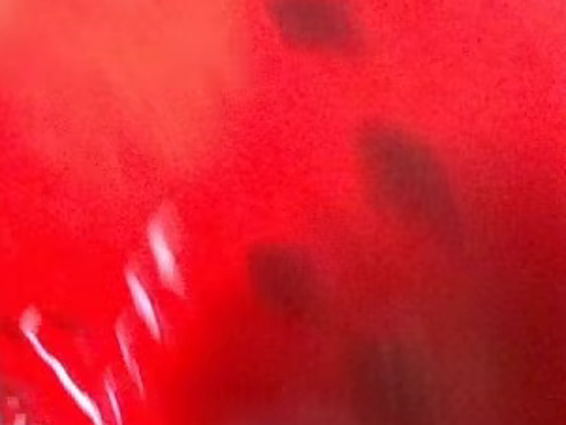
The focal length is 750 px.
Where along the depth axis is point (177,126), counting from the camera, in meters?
0.076 meters or so.
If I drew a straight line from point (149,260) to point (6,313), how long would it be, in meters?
~0.020 meters
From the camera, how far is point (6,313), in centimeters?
Looks like 8.1 centimeters.
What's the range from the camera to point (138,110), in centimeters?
Looks like 7.7 centimeters.
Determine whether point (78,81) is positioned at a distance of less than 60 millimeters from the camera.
No
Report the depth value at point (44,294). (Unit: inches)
3.2 inches.
